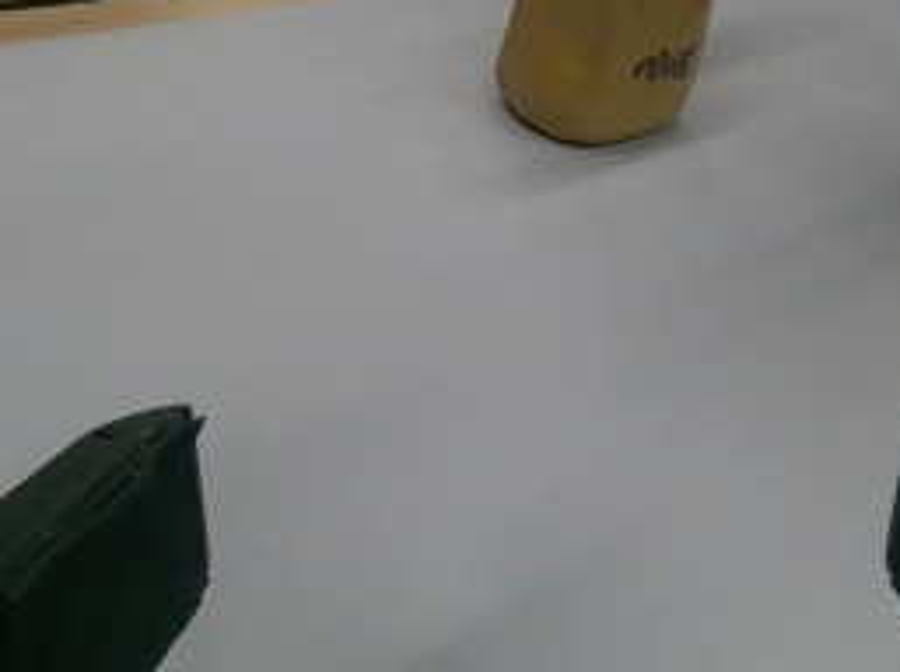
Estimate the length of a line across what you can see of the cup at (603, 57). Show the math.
Real span ≈ 8.0 cm
Edges: (499, 57), (698, 57)
Apparent span = 698 - 499 = 199 px
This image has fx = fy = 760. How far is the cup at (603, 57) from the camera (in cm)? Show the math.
Depth = focal length × real span / apparent span = 760 × 8.0 / 199 = 30.6 cm
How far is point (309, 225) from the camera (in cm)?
25.1
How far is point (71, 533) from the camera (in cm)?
6.6
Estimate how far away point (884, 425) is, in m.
0.21
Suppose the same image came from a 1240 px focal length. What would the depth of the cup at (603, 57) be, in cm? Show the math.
Depth = focal length × real span / apparent span = 1240 × 8.0 / 199 = 49.8 cm
